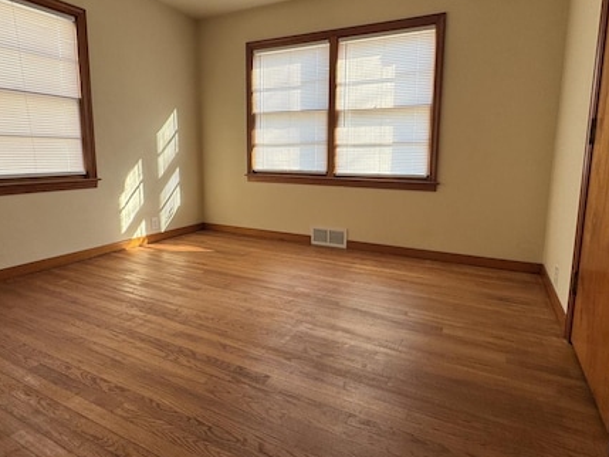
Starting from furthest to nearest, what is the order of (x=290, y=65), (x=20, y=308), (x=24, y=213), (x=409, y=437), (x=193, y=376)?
(x=290, y=65)
(x=24, y=213)
(x=20, y=308)
(x=193, y=376)
(x=409, y=437)

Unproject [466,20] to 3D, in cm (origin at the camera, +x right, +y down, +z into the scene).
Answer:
(144, -186, 303)

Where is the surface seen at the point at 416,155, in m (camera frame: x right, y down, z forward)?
(1.12, -0.74, 3.48)

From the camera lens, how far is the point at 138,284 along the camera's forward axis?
291 cm

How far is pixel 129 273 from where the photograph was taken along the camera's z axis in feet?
10.4

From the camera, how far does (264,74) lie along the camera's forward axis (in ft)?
13.5

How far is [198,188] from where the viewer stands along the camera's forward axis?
478 centimetres

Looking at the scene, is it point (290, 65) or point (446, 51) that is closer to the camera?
point (446, 51)

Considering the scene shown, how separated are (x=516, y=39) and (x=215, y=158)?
353cm

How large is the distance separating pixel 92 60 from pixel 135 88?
480 millimetres

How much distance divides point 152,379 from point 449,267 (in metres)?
2.63

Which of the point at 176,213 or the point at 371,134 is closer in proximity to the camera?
the point at 371,134

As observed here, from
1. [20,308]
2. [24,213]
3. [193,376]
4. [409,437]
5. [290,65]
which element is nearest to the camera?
[409,437]

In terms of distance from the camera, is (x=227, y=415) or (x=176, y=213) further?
(x=176, y=213)

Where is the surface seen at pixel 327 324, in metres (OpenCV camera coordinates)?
(0.14, 0.58, 2.25)

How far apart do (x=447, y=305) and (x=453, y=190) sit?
1.31 meters

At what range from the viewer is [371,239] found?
12.5ft

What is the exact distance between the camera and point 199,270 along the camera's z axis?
10.7 feet

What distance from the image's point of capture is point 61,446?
1338mm

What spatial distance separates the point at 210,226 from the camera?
4927mm

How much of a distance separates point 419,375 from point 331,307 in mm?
850

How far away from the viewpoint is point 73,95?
327 cm

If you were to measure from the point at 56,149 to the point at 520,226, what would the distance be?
4.24m
